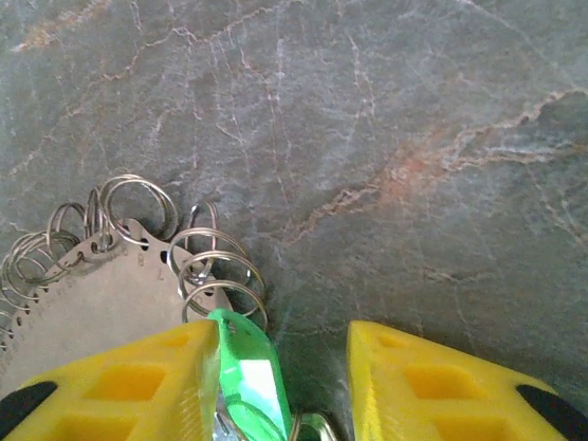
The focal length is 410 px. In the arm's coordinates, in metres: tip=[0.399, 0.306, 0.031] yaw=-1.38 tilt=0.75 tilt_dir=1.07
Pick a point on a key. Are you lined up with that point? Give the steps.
Key: at (249, 367)
Where the gripper would land if it went straight down: (308, 326)
Gap right in the picture ~ -0.012 m
Gap up in the picture ~ -0.011 m
Picture right, in the arm's axes = (cos(yaw), sin(yaw)) = (cos(-1.38), sin(-1.38)) = (0.190, -0.982)
Picture up, in the arm's axes = (-sin(yaw), cos(yaw)) = (0.982, 0.190)
Move = gap right * picture right + gap up * picture up = -0.012 * (0.190, -0.982) + (-0.011) * (0.982, 0.190) = (-0.013, 0.010) m
Target = tip + move = (0.399, 0.306) + (-0.013, 0.010) = (0.386, 0.316) m
Distance to move = sqrt((-0.013)**2 + 0.010**2) = 0.016 m
Lined up (within 0.02 m)? 0.016 < 0.02, so yes
